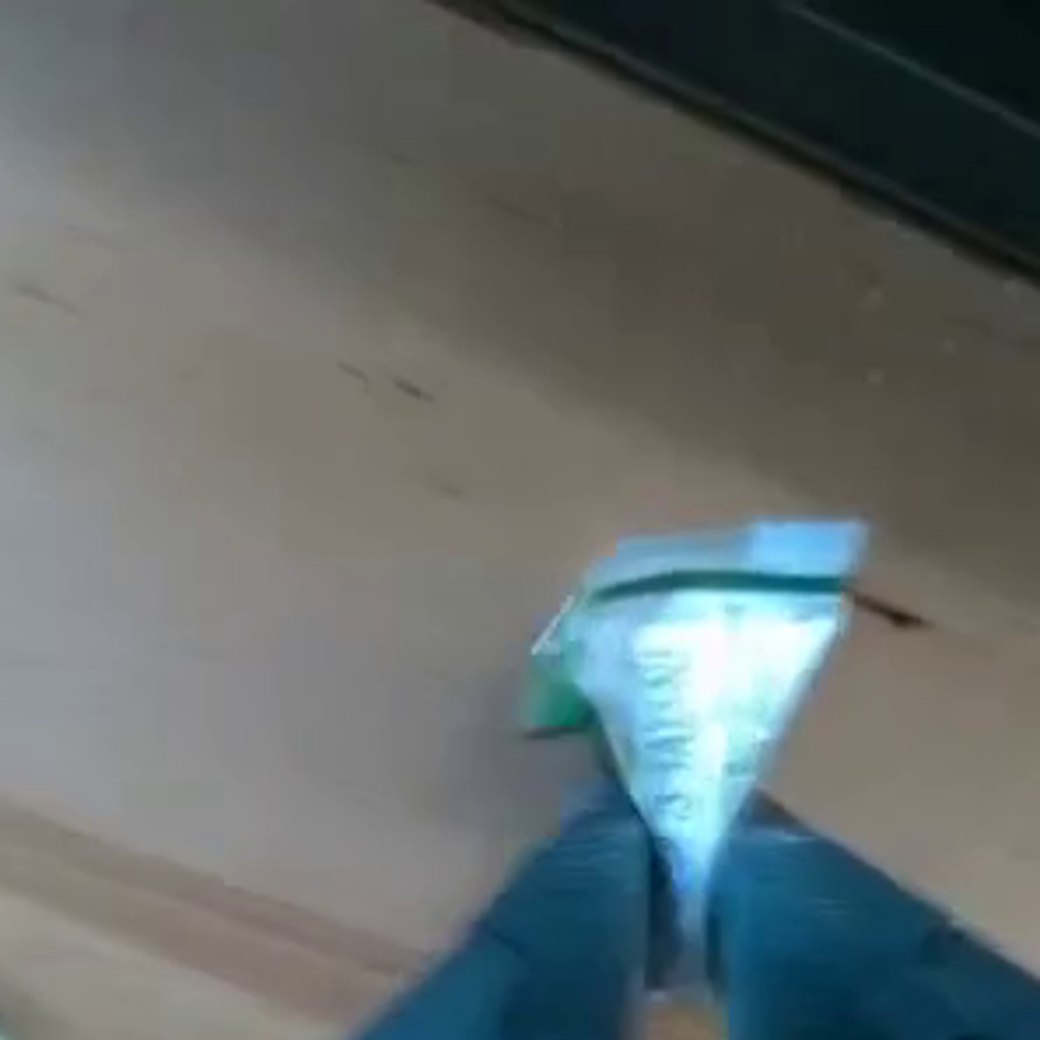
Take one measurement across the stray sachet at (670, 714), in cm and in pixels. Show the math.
Physical size: about 2.3 cm
Endpoints: (533, 657), (769, 755)
Size in the image = sqrt((769 - 533)^2 + (755 - 657)^2) = 256 px
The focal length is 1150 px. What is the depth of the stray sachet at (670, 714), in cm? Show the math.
Depth = focal length * physical size / size in the image = 1150 * 2.3 / 256 = 10.3 cm
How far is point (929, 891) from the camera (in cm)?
11.2
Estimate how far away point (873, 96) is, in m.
0.085
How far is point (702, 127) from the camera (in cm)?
8.9
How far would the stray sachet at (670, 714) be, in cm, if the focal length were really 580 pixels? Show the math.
Depth = focal length * physical size / size in the image = 580 * 2.3 / 256 = 5.2 cm
